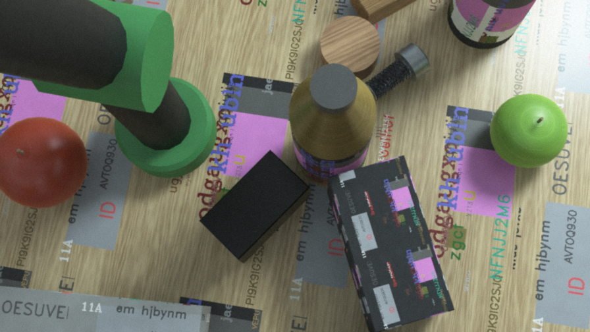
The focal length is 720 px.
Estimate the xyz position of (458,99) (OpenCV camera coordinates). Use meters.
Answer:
(0.146, -0.059, 0.642)

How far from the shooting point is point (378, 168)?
553 mm

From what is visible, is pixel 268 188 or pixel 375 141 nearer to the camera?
pixel 268 188

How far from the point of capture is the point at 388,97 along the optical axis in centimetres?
64.5

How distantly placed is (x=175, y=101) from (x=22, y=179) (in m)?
0.142

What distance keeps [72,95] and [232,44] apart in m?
0.242

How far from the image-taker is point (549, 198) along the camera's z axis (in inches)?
24.44

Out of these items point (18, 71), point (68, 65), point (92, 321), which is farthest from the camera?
point (92, 321)

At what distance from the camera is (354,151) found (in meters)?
0.512

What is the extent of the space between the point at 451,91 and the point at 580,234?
0.541 ft

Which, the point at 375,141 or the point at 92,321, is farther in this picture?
the point at 375,141

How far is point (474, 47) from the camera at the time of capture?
650 mm

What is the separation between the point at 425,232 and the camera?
0.541m

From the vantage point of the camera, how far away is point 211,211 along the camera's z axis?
1.928ft

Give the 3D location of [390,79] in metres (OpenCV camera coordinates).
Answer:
(0.083, -0.075, 0.624)

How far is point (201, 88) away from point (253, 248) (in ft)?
0.521

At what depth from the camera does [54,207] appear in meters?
0.636
